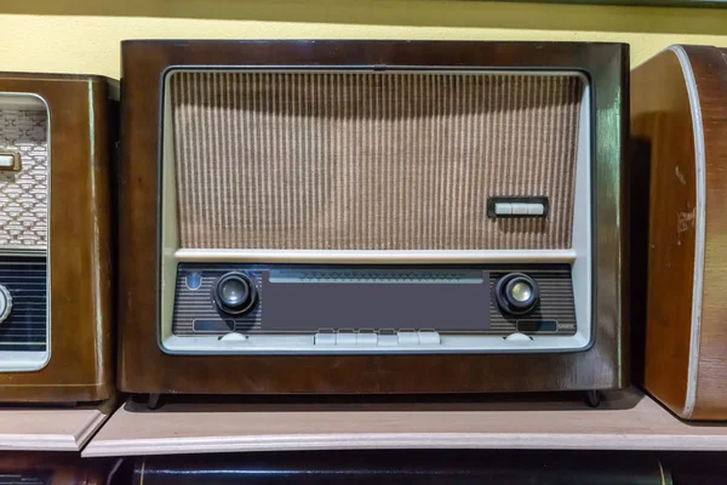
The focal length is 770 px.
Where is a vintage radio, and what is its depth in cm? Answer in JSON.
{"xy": [371, 216], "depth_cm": 85.6}
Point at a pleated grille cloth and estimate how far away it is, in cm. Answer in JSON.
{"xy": [370, 159], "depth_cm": 84.6}
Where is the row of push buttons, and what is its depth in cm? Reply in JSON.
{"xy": [378, 338], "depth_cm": 84.3}
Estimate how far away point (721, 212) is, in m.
0.79
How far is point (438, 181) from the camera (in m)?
0.85
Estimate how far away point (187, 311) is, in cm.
85.6
